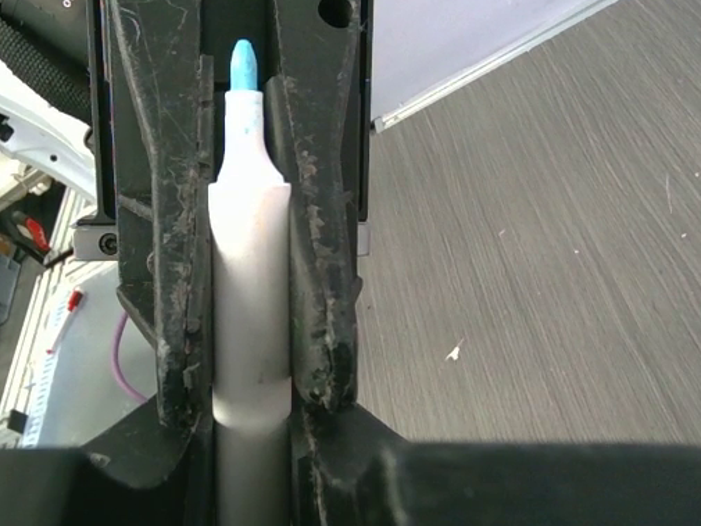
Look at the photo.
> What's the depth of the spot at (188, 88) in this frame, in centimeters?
10.1 cm.
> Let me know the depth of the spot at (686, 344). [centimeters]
43.6 cm.
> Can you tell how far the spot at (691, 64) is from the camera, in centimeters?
56.1 cm.
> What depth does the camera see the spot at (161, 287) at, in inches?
3.2 in.
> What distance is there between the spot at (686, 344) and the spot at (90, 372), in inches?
26.5 in.
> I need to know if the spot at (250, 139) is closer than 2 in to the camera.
No.
